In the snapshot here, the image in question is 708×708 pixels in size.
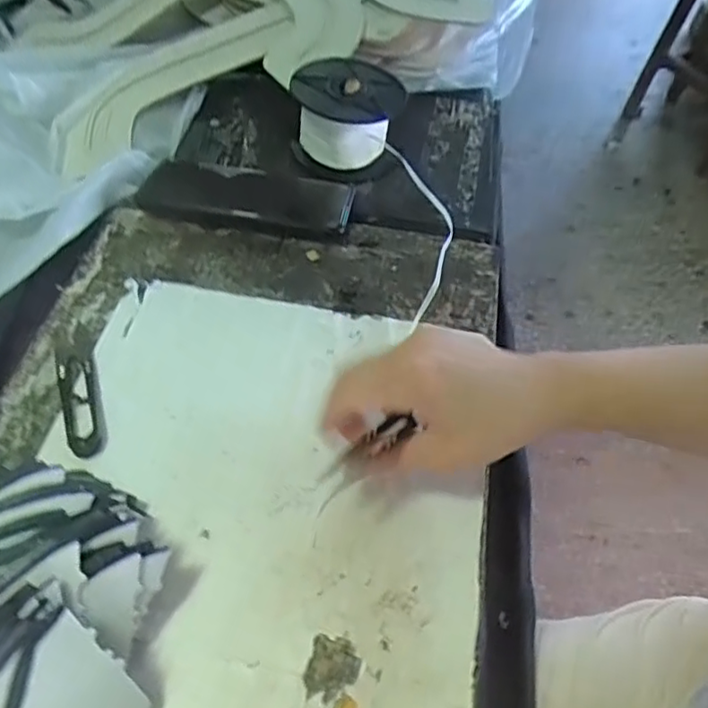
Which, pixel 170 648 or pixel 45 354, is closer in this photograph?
pixel 170 648

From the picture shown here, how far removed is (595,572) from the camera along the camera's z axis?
3.695ft

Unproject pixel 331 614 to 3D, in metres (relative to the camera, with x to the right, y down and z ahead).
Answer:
(-0.012, 0.134, 0.330)

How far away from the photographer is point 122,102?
57.6 cm

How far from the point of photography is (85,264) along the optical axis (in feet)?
1.532

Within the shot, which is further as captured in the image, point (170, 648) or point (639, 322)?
point (639, 322)

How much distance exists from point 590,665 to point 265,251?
0.392m

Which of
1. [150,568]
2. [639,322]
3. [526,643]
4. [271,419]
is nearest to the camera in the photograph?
[150,568]

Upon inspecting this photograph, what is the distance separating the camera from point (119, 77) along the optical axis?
0.588 m

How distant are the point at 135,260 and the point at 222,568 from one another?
243 mm

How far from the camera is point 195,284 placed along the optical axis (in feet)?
1.515

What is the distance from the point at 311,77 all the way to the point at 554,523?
90.2 centimetres

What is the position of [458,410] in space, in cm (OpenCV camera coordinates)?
(5.4, 2.9, 32.9)

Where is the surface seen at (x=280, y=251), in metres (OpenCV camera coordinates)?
(-0.056, -0.078, 0.485)

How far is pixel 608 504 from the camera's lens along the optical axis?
116.0 centimetres

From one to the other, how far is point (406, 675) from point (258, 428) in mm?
159

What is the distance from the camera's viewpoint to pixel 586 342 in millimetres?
1527

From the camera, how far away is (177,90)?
594 millimetres

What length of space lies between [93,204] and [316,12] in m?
0.295

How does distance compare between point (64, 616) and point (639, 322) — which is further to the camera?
point (639, 322)

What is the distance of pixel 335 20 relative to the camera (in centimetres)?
60.6

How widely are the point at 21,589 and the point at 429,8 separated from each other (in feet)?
2.336

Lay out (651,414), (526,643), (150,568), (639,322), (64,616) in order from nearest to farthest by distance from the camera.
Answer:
(64,616) → (150,568) → (651,414) → (526,643) → (639,322)
